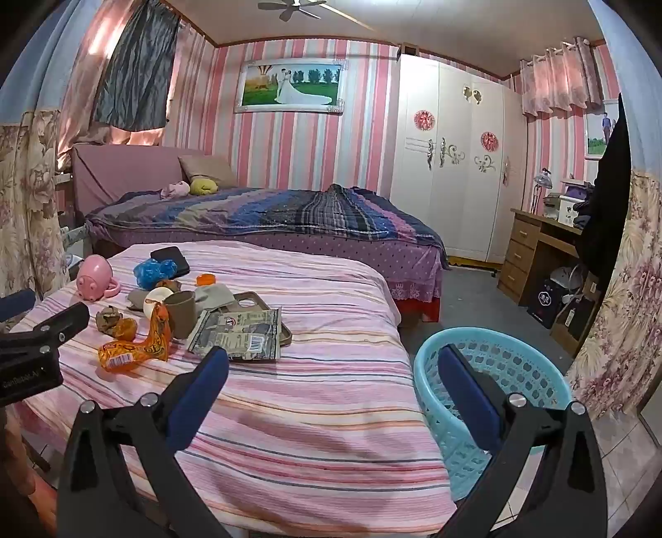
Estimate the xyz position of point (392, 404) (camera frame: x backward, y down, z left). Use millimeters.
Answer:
(-234, 138, -62)

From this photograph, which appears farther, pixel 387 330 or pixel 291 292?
pixel 291 292

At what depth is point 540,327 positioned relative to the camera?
1309 millimetres

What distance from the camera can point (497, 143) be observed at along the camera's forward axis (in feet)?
6.59

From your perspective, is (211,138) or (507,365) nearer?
(507,365)

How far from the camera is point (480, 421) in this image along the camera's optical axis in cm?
6.2

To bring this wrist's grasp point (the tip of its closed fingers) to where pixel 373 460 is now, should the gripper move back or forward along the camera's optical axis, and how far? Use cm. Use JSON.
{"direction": "forward", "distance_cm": 4.4}

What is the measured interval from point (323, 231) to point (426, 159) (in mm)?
1698

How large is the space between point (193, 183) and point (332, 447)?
7.532 feet

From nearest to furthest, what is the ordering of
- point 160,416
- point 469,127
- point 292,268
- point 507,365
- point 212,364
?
point 160,416
point 212,364
point 507,365
point 292,268
point 469,127

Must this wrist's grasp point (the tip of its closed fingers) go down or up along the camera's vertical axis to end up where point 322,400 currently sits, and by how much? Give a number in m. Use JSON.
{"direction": "down", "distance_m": 0.095}

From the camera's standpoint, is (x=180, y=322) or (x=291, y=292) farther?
(x=291, y=292)

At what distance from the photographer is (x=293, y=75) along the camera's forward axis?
2.36 meters

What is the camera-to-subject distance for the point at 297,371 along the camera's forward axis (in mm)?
275

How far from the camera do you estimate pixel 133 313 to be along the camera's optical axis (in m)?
0.32

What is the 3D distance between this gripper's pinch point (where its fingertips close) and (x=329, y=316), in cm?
25.6

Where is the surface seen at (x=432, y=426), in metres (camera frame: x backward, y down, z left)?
(-0.222, 0.165, -0.108)

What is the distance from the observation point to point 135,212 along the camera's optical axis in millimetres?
1132

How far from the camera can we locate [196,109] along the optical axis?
7.682 ft

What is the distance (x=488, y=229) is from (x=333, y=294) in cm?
252.8

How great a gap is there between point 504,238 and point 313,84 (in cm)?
278.9

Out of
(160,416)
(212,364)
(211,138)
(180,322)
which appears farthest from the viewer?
(211,138)

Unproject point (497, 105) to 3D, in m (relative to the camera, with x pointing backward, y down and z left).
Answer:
(-1.854, -1.776, -1.766)

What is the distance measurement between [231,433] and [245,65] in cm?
358.9

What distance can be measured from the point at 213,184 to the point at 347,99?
1.81 m

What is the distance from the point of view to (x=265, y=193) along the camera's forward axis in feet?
6.45

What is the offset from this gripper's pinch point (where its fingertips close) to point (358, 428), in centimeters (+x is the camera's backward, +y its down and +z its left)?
(-7.7, 11.1, -2.4)
